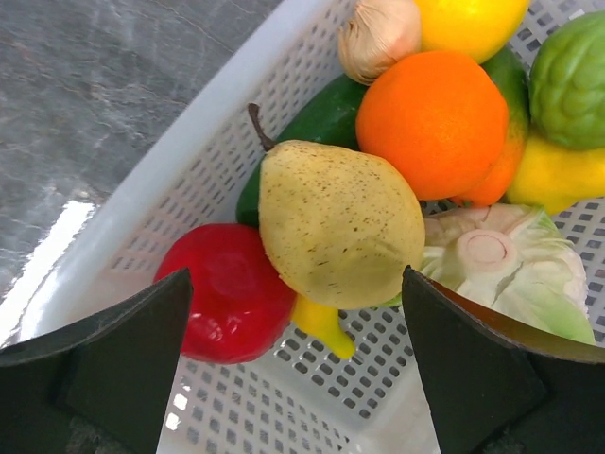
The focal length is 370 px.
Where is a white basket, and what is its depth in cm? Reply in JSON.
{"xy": [190, 161], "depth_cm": 14.8}
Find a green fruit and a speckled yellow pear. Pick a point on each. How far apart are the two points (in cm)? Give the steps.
Green fruit: pixel (572, 76), depth ~ 19.8 cm
Speckled yellow pear: pixel (336, 222), depth ~ 14.5 cm
Gap across the image ~ 15.6 cm
Depth gap = 19.8 - 14.5 = 5.3 cm
Total distance = sqrt(gap across the image**2 + depth gap**2) = sqrt(15.6**2 + 5.3**2) = 16.5 cm
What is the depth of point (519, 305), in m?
0.194
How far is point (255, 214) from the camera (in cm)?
21.9
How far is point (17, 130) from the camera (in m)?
0.217
